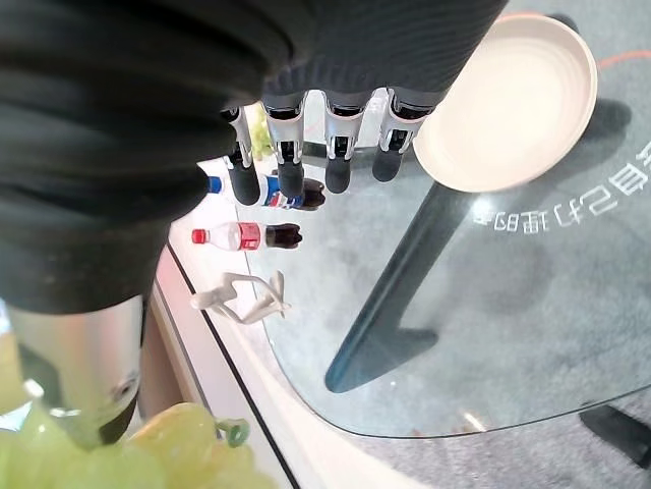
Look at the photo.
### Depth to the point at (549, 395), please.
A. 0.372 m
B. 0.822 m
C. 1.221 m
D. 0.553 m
A. 0.372 m

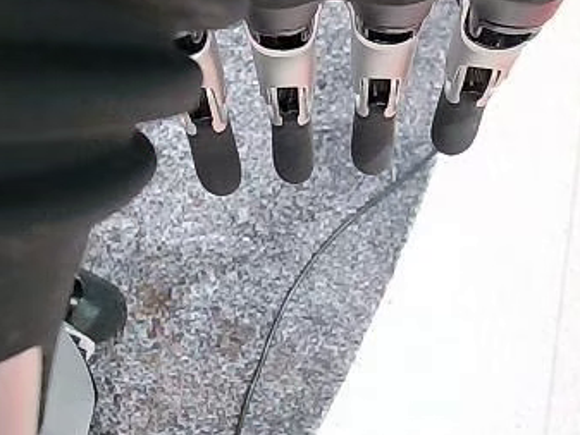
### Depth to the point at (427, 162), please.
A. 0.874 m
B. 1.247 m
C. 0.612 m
C. 0.612 m

